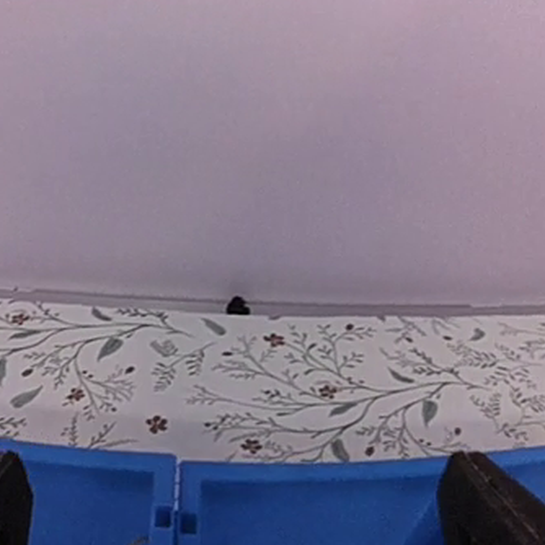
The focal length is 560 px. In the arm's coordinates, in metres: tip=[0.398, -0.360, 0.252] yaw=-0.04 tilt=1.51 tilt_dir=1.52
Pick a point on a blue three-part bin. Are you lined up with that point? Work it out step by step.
Blue three-part bin: pixel (250, 532)
Where the gripper would land, going straight down: below the picture
Offset right in the picture ≈ 0.034 m
Offset up in the picture ≈ 0.091 m
Picture right, in the arm's axes = (cos(yaw), sin(yaw)) = (cos(-0.04), sin(-0.04)) = (0.999, -0.040)
Picture up, in the arm's axes = (-sin(yaw), cos(yaw)) = (0.040, 0.999)
Move = offset right * picture right + offset up * picture up = 0.034 * (0.999, -0.040) + 0.091 * (0.040, 0.999) = (0.038, 0.090) m
Target = tip + move = (0.398, -0.360) + (0.038, 0.090) = (0.436, -0.270) m
Length of the move = sqrt(0.038^2 + 0.090^2) = 0.098 m
Lined up (within 0.02 m)? 0.098 >= 0.02, so no
